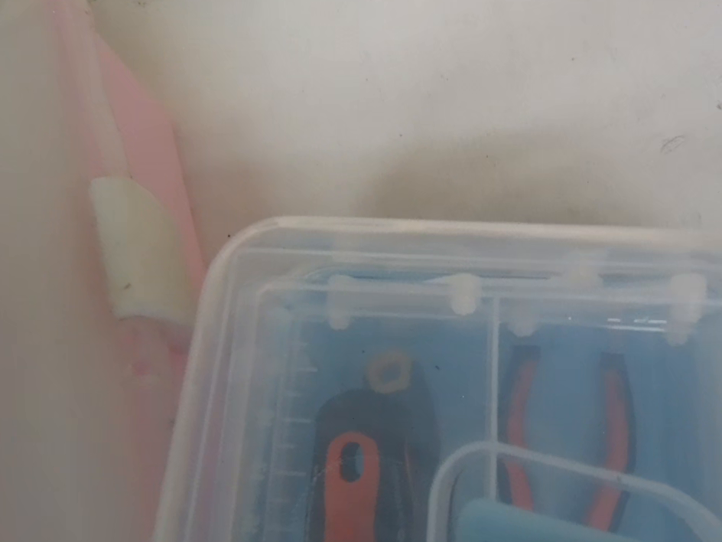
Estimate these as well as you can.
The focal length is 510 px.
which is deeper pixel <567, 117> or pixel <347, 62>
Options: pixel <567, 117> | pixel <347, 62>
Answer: pixel <347, 62>
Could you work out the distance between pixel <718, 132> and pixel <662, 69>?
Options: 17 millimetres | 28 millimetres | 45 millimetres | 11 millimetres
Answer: 45 millimetres
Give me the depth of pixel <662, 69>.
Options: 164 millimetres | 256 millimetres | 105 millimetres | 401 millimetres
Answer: 256 millimetres
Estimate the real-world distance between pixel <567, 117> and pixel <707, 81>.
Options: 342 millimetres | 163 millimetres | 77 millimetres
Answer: 77 millimetres
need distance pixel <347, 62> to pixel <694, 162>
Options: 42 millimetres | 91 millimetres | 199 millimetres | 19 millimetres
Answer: 199 millimetres
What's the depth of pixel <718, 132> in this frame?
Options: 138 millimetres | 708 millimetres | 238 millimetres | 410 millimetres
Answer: 238 millimetres
